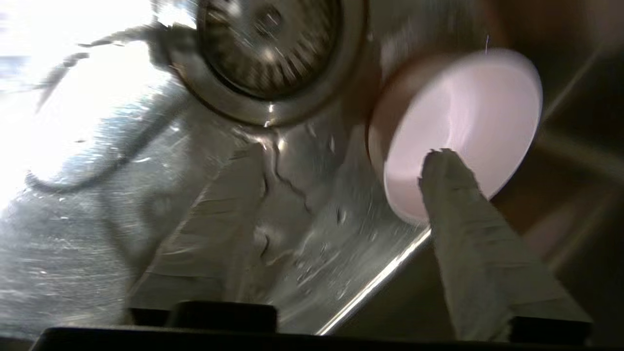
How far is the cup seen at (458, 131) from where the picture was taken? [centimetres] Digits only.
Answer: 24.4
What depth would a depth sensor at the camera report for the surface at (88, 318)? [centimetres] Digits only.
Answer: 22.0
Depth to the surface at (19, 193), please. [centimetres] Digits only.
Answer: 17.6
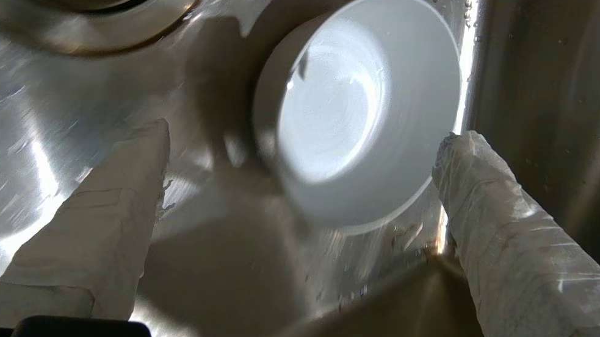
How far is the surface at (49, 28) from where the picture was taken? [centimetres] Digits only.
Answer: 15.9
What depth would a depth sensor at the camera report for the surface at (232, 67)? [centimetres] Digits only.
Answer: 20.5
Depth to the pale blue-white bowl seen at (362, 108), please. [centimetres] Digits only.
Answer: 24.8
